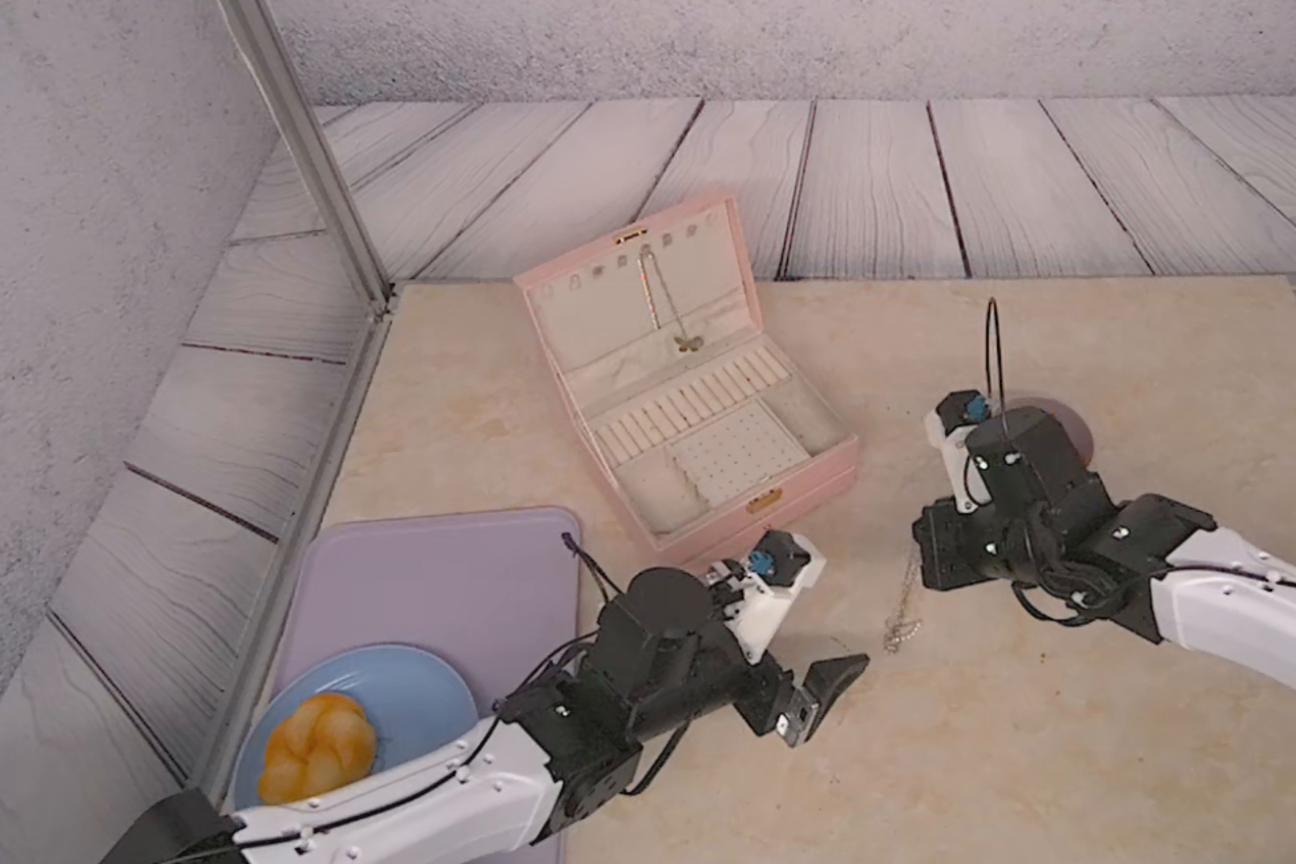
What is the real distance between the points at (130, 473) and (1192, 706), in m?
0.926
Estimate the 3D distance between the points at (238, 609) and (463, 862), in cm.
56.3
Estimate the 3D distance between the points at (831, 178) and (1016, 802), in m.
0.674
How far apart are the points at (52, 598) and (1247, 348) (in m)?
1.175
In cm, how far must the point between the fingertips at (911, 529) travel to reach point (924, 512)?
10.8
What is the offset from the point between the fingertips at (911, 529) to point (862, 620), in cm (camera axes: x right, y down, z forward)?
-3.6, 10.0, 8.7
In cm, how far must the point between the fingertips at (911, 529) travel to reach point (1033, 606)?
14.7
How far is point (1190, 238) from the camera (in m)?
1.225
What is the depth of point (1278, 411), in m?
1.109
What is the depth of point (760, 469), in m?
0.970
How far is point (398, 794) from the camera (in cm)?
51.9
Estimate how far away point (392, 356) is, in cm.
118.0
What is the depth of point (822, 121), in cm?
110.1
